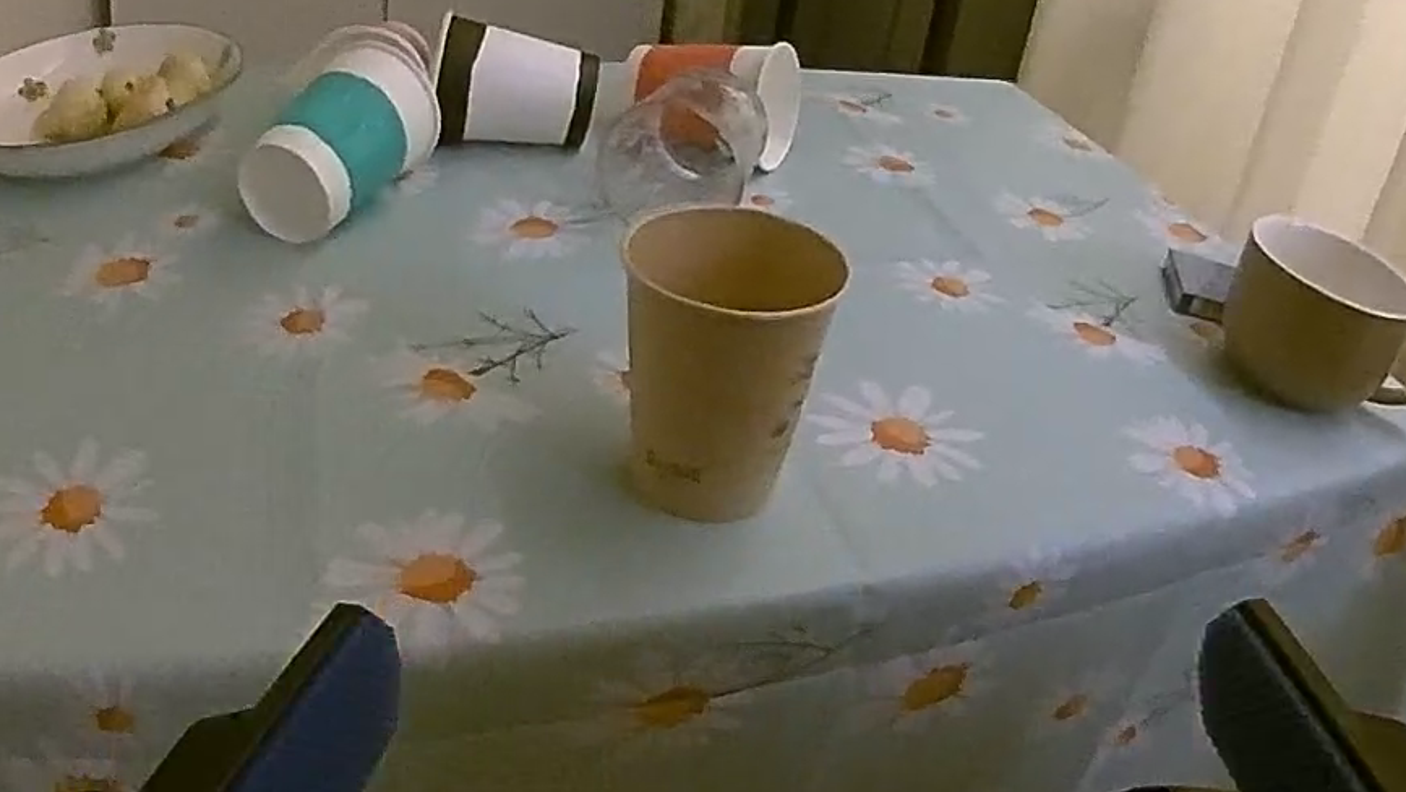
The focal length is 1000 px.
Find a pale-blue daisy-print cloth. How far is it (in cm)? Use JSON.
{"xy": [93, 440], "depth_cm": 29.2}
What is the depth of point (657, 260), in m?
0.32
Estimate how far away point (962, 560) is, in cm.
33.6
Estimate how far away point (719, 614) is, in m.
0.30
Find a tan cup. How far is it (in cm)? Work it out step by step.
Position in the image: (761, 279)
Endpoints: (734, 208), (734, 520)
Apparent size = 520 - 208 = 312 px
True size ~ 10.3 cm
Distance = focal length * true size / apparent size = 1000 * 10.3 / 312 = 33.0 cm
